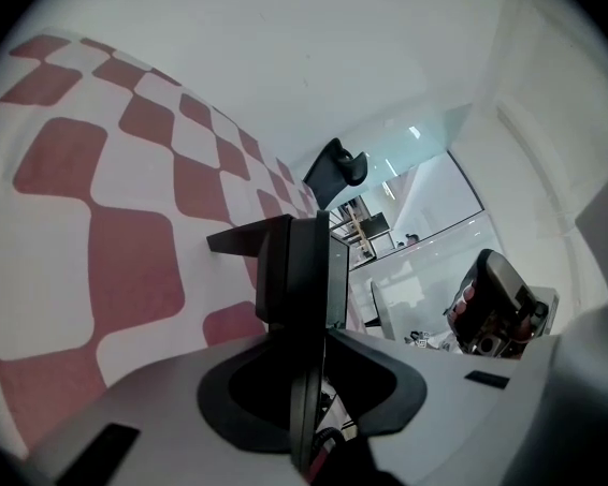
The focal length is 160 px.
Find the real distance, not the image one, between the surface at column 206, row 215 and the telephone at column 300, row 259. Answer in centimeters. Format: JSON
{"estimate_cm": 11.8}
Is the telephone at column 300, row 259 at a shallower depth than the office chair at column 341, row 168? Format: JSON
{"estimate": true}
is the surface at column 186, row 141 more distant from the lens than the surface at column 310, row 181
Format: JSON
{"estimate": false}
